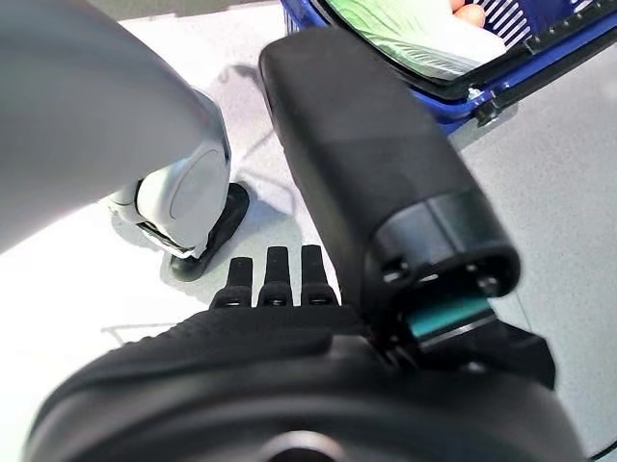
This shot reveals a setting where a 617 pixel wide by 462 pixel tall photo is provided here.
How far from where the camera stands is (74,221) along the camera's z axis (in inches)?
19.83

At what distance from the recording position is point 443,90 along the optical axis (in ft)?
0.74

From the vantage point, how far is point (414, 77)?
225 mm

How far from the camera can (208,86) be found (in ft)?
1.83

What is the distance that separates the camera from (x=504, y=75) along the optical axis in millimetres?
240

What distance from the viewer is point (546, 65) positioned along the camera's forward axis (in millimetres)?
249
